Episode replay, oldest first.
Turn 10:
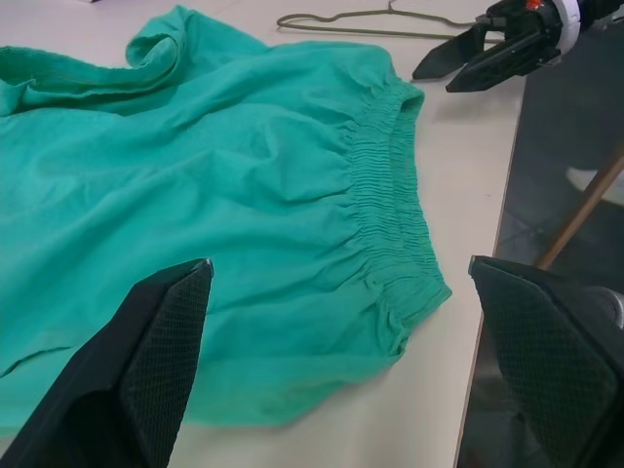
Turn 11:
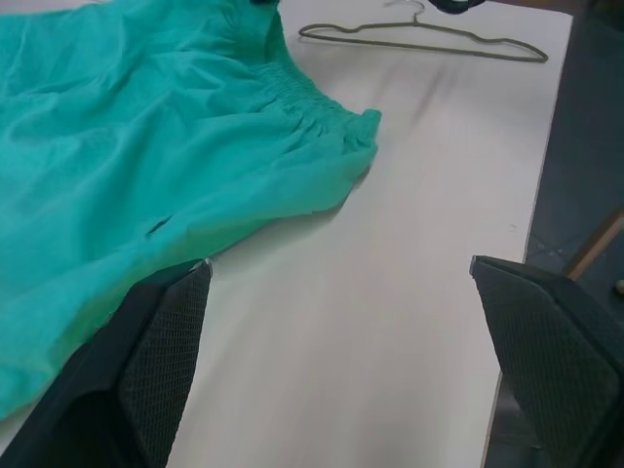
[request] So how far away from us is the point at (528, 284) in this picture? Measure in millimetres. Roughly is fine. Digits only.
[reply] 78
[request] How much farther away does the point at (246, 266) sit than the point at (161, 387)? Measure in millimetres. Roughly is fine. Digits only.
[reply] 155
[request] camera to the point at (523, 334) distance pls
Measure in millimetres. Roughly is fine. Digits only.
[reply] 80
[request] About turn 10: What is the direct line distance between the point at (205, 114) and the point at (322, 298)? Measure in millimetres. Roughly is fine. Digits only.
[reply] 194
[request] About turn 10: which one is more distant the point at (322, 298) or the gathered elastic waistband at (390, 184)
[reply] gathered elastic waistband at (390, 184)
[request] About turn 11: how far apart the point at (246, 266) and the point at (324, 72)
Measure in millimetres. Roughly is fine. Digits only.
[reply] 232
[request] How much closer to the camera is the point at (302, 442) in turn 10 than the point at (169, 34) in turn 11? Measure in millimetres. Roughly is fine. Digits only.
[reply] 153
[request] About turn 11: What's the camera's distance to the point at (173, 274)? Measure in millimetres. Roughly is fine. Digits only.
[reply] 84
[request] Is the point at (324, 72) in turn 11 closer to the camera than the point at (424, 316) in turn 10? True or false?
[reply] False
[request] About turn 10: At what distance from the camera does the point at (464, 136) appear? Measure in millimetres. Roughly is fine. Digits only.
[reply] 315
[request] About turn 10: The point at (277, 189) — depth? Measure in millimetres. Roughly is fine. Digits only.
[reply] 246
